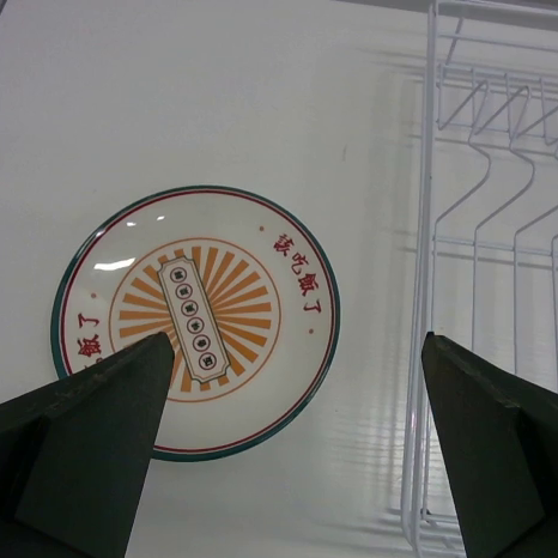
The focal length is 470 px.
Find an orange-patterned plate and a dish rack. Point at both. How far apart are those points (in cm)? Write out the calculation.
Orange-patterned plate: at (211, 266), depth ≈ 35.9 cm
Dish rack: at (555, 264), depth ≈ 38.0 cm
Gap in the image plane ≈ 27.5 cm
Depth gap = 38.0 − 35.9 = 2.1 cm
Straight-line distance = √(gap in the image plane² + depth gap²) = √(27.5² + 2.1²) = 27.6 cm
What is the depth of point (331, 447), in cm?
32.2
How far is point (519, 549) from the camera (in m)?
0.084
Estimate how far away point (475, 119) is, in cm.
42.2
